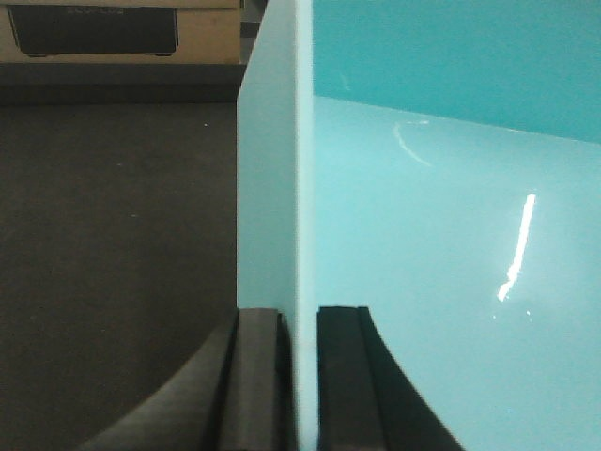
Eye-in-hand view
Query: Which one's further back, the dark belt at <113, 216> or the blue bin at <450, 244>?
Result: the dark belt
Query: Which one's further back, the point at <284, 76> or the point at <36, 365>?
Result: the point at <36, 365>
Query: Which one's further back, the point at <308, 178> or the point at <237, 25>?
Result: the point at <237, 25>
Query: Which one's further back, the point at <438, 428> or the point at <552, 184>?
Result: the point at <552, 184>
